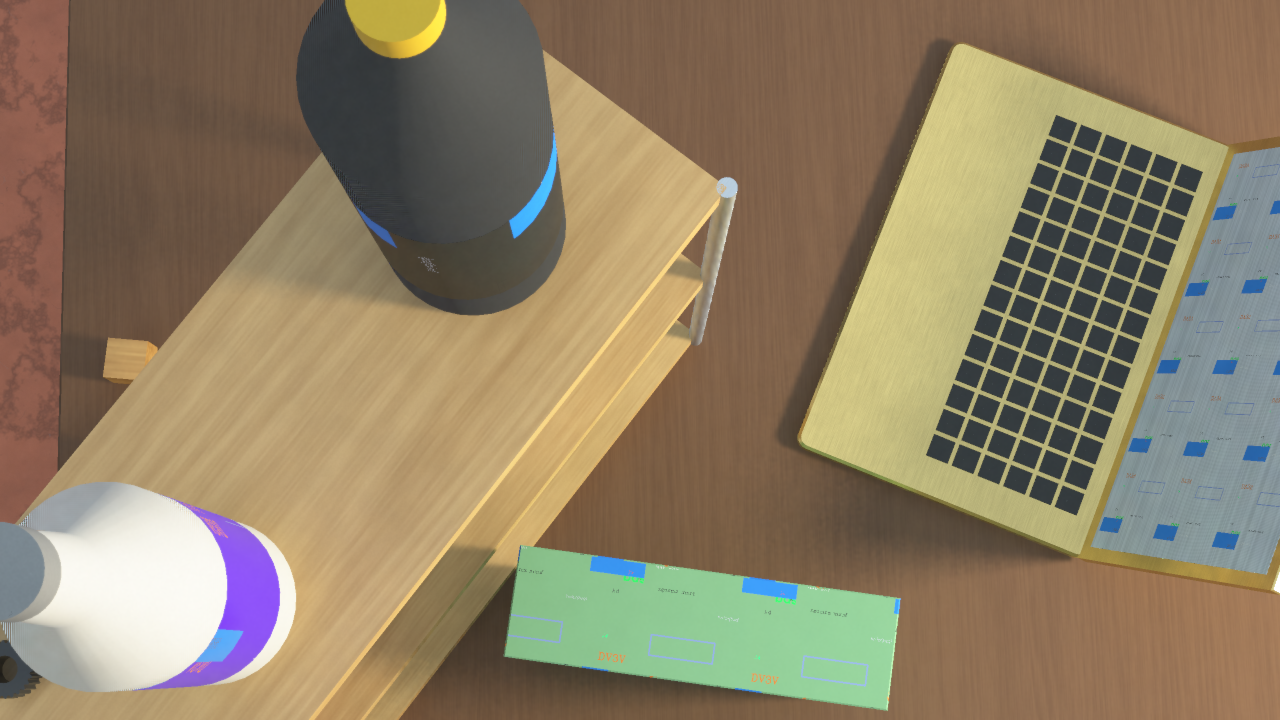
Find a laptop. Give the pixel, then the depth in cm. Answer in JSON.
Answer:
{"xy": [1072, 330], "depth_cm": 130.3}

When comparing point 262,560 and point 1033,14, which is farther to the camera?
point 1033,14

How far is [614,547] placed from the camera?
1.290 metres

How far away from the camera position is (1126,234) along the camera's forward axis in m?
1.315

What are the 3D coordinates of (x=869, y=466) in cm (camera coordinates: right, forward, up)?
(15.9, 128.8, -7.4)

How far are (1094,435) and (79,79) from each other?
764mm

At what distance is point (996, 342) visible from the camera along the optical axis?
4.274 feet

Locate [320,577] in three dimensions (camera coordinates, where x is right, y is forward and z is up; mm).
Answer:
(-148, 862, -101)

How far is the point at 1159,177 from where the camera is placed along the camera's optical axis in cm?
132.1

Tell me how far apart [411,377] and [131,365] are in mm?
470

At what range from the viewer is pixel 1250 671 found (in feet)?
4.199

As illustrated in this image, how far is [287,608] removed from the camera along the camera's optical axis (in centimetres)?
83.9

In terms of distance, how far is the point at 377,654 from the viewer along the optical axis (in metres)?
1.058

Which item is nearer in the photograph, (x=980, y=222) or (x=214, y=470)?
(x=214, y=470)

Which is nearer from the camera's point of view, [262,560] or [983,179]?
[262,560]

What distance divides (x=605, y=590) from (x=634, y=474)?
29.8 centimetres

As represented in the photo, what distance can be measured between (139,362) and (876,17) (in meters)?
0.578

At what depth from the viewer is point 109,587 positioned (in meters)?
0.627

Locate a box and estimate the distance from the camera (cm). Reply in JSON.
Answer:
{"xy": [702, 627], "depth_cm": 100.1}
